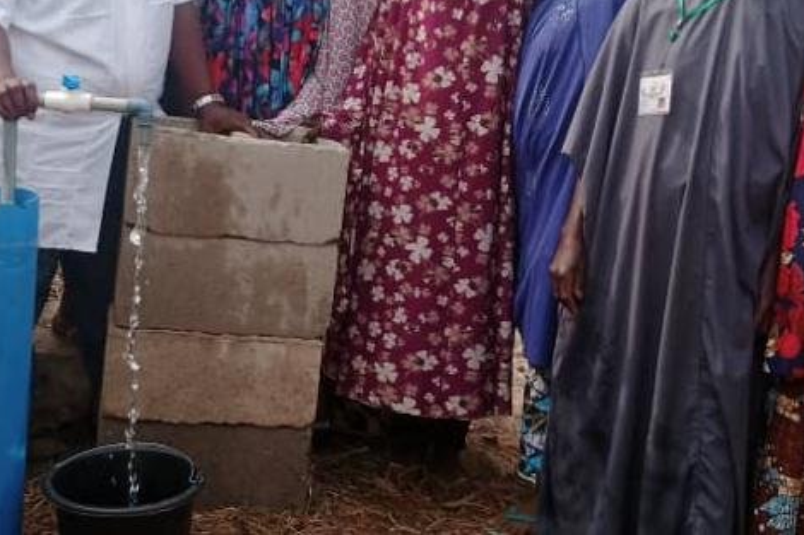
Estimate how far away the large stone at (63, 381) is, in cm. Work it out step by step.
Endpoints: (46, 328), (43, 436)
Actual span ~ 29.8 cm
Apparent span = sqrt((46 - 43)**2 + (436 - 328)**2) = 108 px
Focal length ~ 1230 px
Depth = focal length * actual span / apparent span = 1230 * 29.8 / 108 = 339.4 cm
